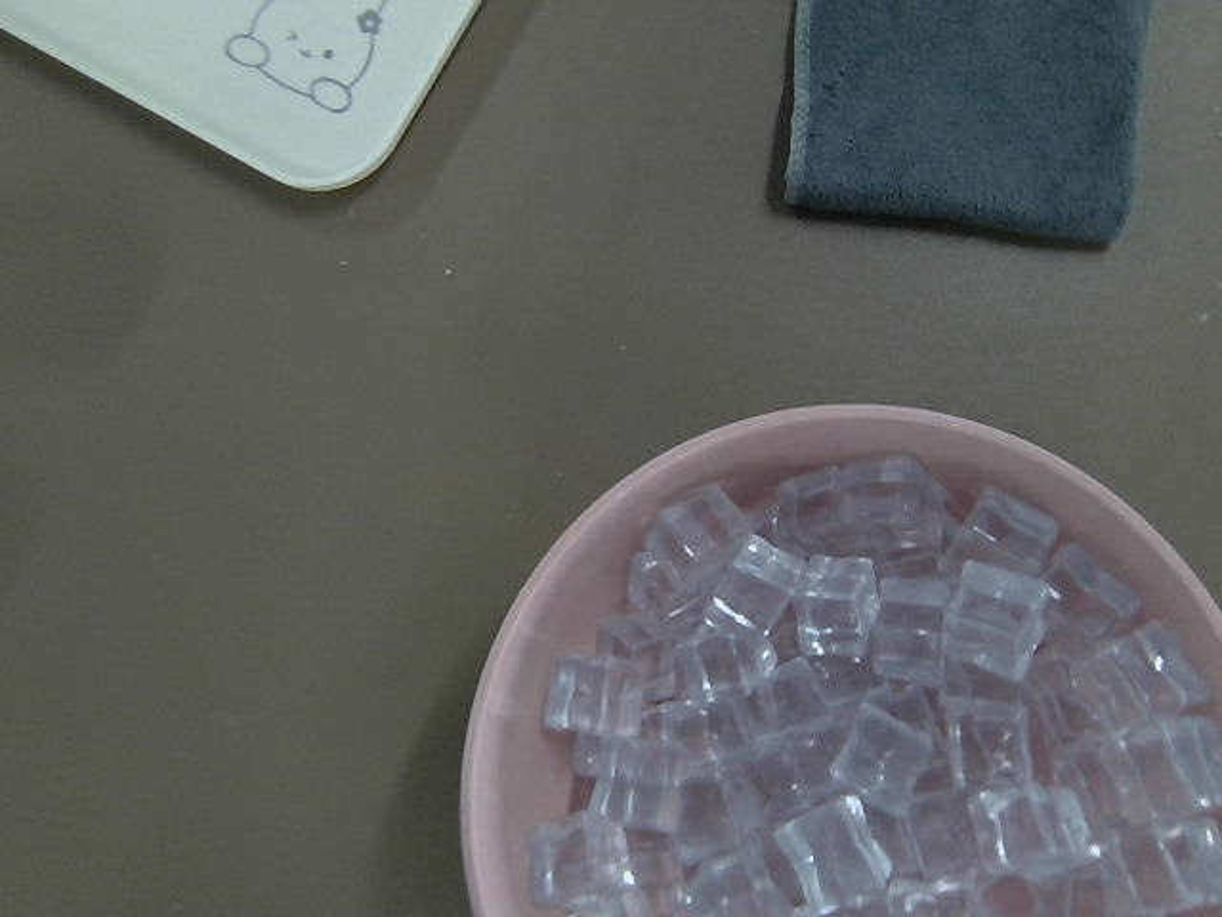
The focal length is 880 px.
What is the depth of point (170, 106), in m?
0.359
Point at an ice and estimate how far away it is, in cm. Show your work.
Position in the image: (837, 591)
Opposite edges: (834, 653), (838, 558)
Span in pixels = √((838 − 834)² + (653 − 558)²) = 95 px
Actual span ≈ 2.9 cm
Distance from the camera = focal length × actual span / span in pixels = 880 × 2.9 / 95 = 26.9 cm
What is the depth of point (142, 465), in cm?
34.7
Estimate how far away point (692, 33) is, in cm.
34.6
